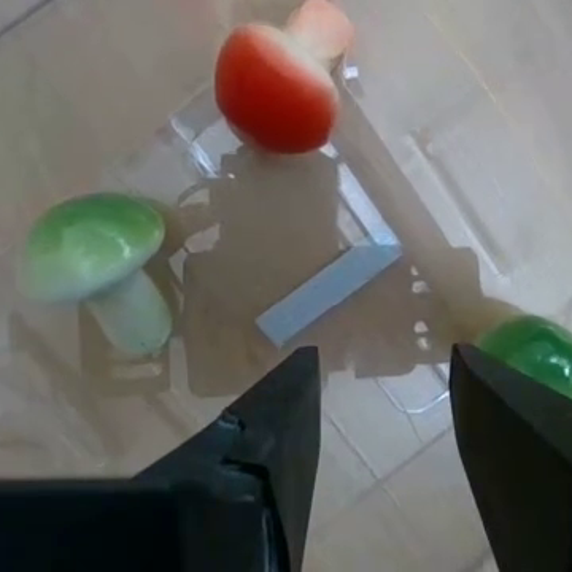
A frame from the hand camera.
What lateral and vertical jog brings the TCP onto the line toward the red mushroom located at (278, 88) in cm? Reply in plain English.
=> Slide 2.0 centimetres to the left and 5.6 centimetres up.
You're looking through the wrist camera. How would you move to aim straight at the green mushroom located at (96, 261) in cm? Reply in plain English.
=> Move 5.4 centimetres to the left and 2.6 centimetres up to align with the green mushroom located at (96, 261).
In the direction the gripper is pointing, how far off is the red mushroom located at (278, 88) in cm? Reply in plain English.
=> Approx. 0.8 centimetres.
